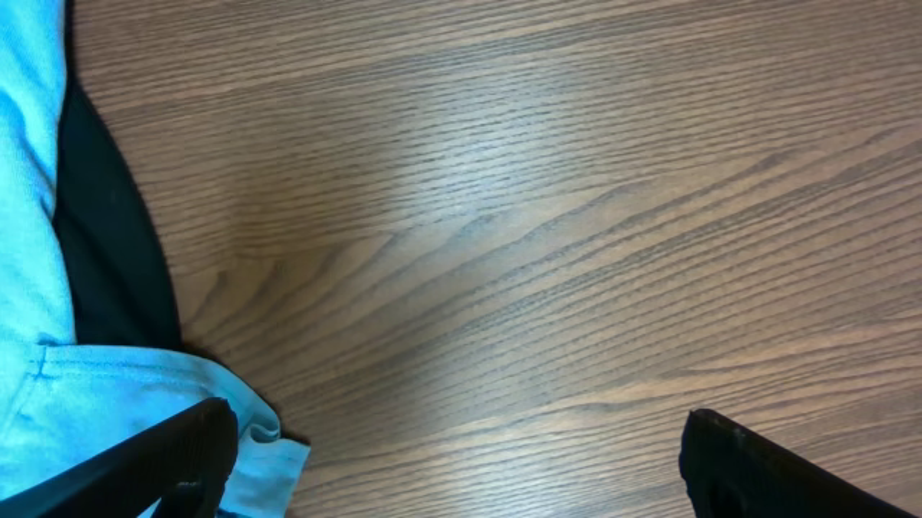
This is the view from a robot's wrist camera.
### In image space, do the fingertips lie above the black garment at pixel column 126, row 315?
no

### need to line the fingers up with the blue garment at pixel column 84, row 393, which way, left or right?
left

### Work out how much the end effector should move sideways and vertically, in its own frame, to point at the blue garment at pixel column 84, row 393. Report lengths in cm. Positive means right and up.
-18.0, -8.2

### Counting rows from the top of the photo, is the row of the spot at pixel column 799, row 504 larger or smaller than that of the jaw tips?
larger

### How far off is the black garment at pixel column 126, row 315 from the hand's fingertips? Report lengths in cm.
21.5

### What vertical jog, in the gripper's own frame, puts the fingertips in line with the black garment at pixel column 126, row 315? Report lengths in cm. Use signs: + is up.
-5.4

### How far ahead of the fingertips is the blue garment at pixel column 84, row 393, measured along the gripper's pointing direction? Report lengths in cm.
9.9

